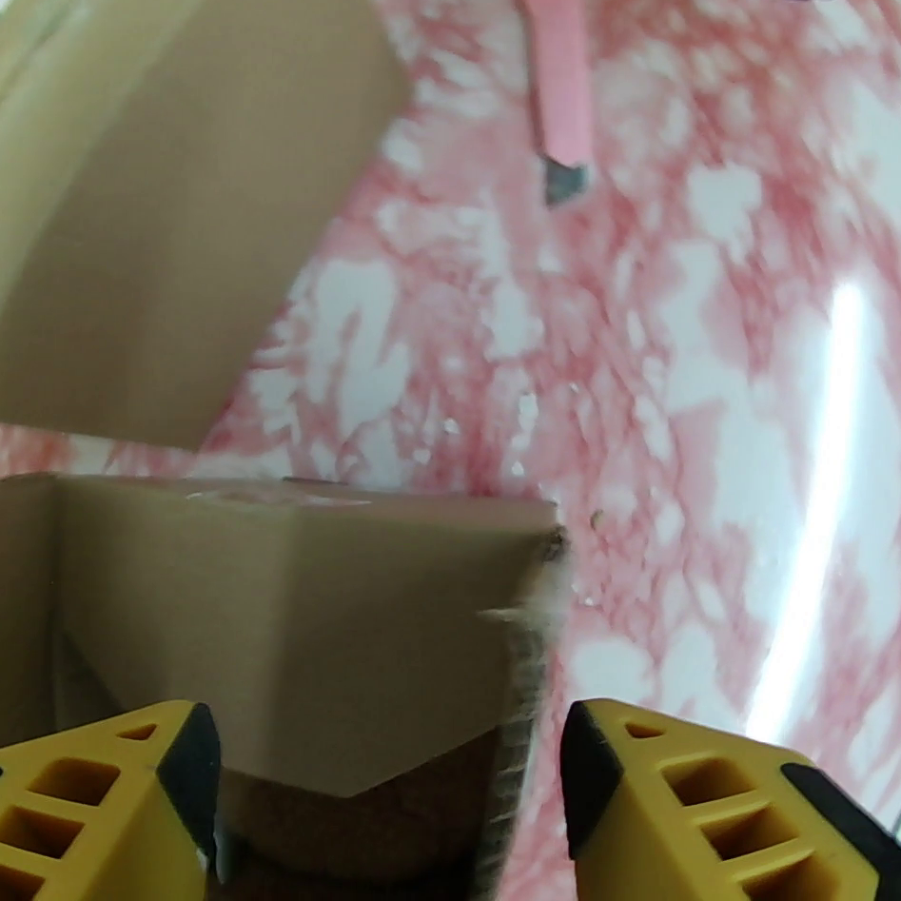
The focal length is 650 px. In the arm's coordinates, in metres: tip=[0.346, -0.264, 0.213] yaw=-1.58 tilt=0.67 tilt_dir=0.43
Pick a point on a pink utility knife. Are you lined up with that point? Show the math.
Pink utility knife: pixel (553, 3)
Where the gripper would land if it went straight down: (497, 569)
Offset right in the picture ≈ 0.053 m
Offset up in the picture ≈ 0.314 m
Picture right, in the arm's axes = (cos(yaw), sin(yaw)) = (cos(-1.58), sin(-1.58)) = (-0.009, -1.000)
Picture up, in the arm's axes = (-sin(yaw), cos(yaw)) = (1.000, -0.009)
Move = offset right × picture right + offset up × picture up = 0.053 × (-0.009, -1.000) + 0.314 × (1.000, -0.009) = (0.314, -0.056) m
New position = tip + move = (0.346, -0.264) + (0.314, -0.056) = (0.660, -0.320) m
Length of the move = √(0.314² + (-0.056)²) = 0.319 m
Lined up (within 0.02 m)? 0.319 ≥ 0.02, so no
